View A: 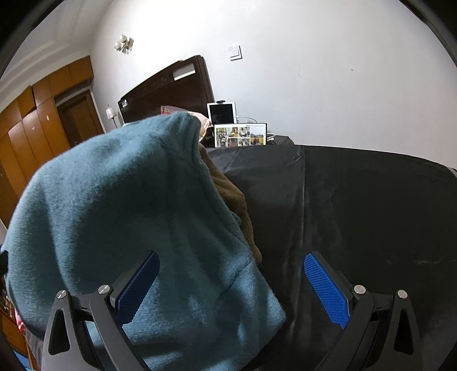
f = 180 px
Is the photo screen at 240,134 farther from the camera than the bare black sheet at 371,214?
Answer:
Yes
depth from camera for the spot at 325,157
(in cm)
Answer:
Roughly 42.8 centimeters.
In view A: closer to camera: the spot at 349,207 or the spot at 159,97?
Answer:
The spot at 349,207 is closest.
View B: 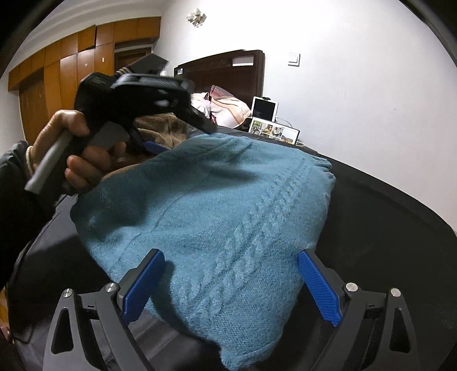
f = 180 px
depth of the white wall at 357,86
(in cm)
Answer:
61.1 centimeters or so.
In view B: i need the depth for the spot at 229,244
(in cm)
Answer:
That's 11.5 centimeters.
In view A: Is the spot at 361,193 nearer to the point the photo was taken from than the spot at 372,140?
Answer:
Yes
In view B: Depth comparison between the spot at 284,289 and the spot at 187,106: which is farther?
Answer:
The spot at 187,106, I'd say.
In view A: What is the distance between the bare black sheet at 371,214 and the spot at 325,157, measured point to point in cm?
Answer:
Around 22.9 centimeters.
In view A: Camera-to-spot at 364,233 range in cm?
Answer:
About 22.7 centimeters from the camera.
